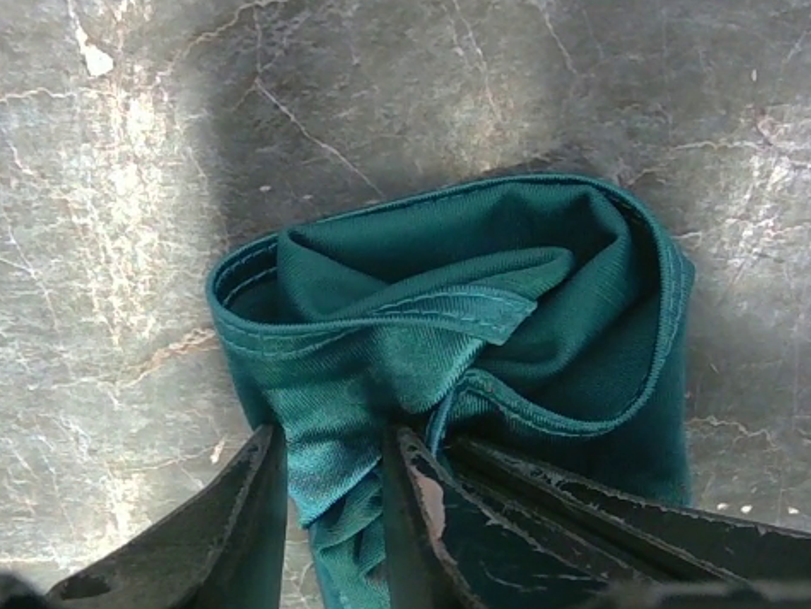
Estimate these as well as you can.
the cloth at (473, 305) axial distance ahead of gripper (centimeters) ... 1.1
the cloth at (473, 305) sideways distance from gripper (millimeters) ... 26 to the right
